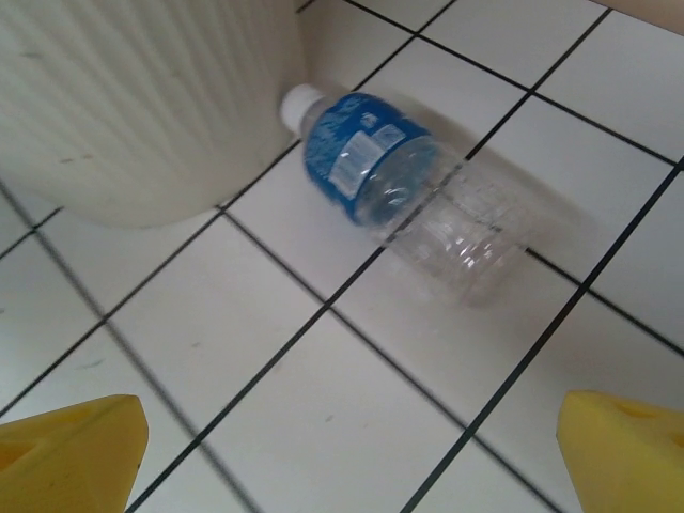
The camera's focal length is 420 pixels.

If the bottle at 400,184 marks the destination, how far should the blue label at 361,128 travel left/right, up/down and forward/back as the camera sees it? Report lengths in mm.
right: 20 millimetres, down: 27 millimetres, forward: 3 millimetres
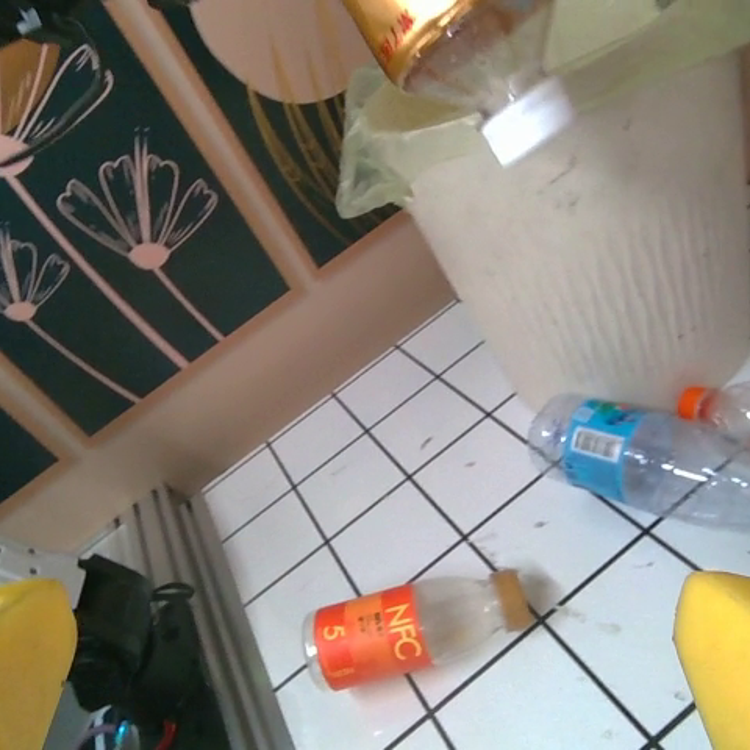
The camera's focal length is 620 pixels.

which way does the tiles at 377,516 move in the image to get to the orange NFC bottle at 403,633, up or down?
down
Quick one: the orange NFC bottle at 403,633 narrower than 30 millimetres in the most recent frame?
no
